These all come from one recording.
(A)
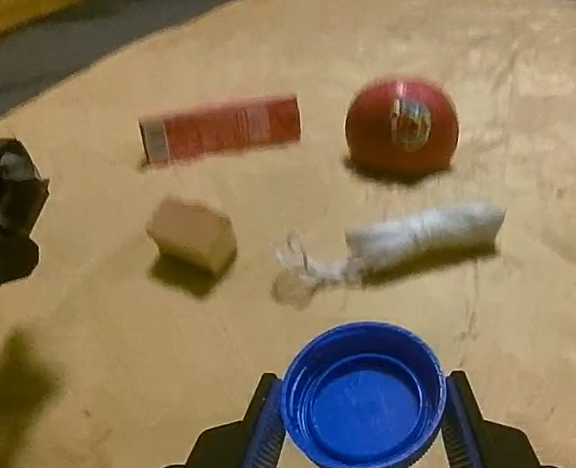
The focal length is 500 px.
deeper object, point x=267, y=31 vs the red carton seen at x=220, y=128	Point x=267, y=31
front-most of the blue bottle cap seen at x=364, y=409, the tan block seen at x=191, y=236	The blue bottle cap
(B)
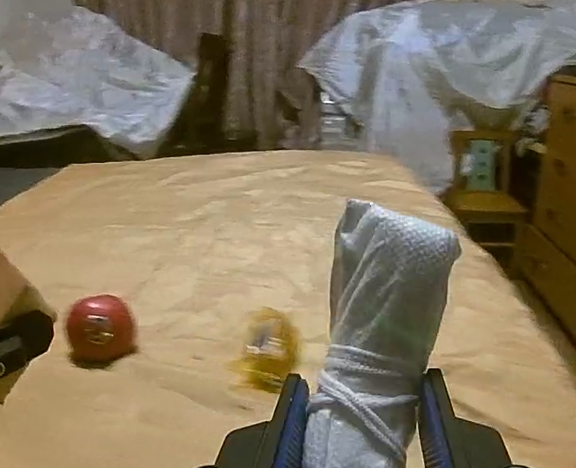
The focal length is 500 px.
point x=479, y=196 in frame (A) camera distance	305 mm
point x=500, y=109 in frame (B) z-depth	1869 mm
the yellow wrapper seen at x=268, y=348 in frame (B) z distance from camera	455 mm
